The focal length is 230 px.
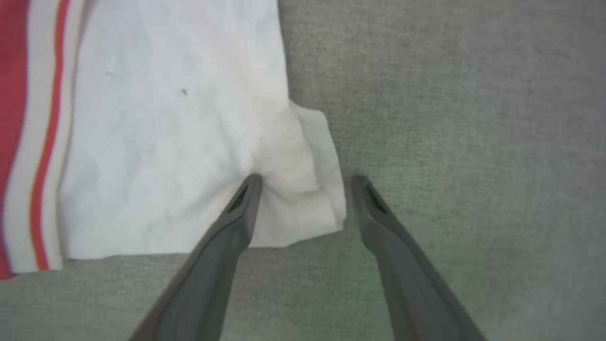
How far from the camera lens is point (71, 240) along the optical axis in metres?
0.096

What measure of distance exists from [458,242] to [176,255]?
0.124 m

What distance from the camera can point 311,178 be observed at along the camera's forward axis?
0.302 feet

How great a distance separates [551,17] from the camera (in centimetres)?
9.0

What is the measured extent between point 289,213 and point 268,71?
0.056 metres

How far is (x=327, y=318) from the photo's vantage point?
105 millimetres

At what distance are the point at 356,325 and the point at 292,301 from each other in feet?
0.108

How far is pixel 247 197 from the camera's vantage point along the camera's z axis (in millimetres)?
87

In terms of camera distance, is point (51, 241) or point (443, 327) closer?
point (443, 327)

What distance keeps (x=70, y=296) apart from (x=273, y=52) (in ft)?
0.467

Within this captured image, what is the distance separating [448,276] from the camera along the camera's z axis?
0.335 ft

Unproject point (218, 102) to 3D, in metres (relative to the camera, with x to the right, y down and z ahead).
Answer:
(-0.032, -0.025, 0.088)

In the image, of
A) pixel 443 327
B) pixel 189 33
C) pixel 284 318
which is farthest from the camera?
pixel 284 318

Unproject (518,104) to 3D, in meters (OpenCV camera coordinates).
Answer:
(0.091, -0.026, 0.093)

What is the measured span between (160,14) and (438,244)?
14.6 cm

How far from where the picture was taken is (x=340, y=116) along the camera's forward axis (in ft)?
0.301

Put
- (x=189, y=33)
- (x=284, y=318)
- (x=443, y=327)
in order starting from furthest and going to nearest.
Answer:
(x=284, y=318)
(x=189, y=33)
(x=443, y=327)

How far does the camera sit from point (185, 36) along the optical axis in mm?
84

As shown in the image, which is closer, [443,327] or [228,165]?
[443,327]

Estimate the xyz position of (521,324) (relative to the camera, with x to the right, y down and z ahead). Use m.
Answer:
(0.107, 0.077, 0.105)

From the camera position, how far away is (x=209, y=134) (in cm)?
9.0

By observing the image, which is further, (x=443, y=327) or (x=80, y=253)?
(x=80, y=253)

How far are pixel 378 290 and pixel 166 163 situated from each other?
0.349 ft
